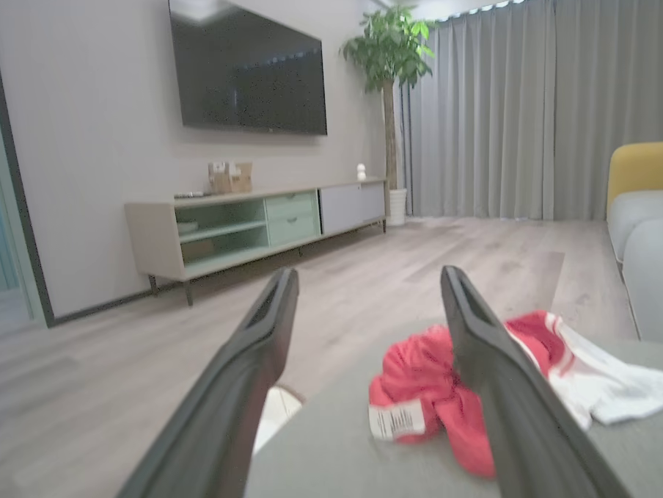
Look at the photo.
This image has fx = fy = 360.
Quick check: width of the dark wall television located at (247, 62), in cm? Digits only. 71.8
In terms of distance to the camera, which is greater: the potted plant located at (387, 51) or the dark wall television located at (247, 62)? potted plant
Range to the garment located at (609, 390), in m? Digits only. 0.342
